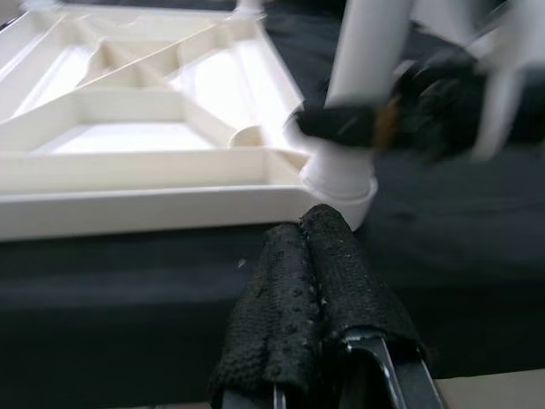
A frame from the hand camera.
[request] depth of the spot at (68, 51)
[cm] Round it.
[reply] about 45 cm
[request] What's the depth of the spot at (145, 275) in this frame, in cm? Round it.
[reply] about 20 cm
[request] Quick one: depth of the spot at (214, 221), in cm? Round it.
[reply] about 23 cm
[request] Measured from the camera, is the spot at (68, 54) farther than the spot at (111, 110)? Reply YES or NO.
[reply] YES
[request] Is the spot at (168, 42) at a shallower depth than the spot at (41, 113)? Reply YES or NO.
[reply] NO
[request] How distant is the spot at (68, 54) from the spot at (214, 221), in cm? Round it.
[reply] about 36 cm
